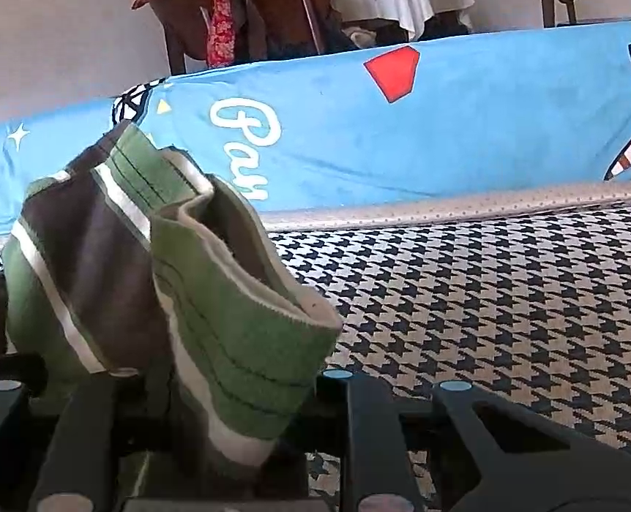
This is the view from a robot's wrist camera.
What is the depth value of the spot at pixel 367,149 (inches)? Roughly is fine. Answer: I'd estimate 22 inches.
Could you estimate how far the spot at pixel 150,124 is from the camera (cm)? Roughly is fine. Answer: Roughly 63 centimeters.
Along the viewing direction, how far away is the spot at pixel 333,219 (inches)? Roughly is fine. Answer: Roughly 22 inches.
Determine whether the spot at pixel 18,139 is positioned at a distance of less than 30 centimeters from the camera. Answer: No
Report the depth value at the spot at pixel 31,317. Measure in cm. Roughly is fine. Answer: Around 17 centimeters.
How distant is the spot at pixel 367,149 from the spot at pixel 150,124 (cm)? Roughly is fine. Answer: My estimate is 27 centimeters.
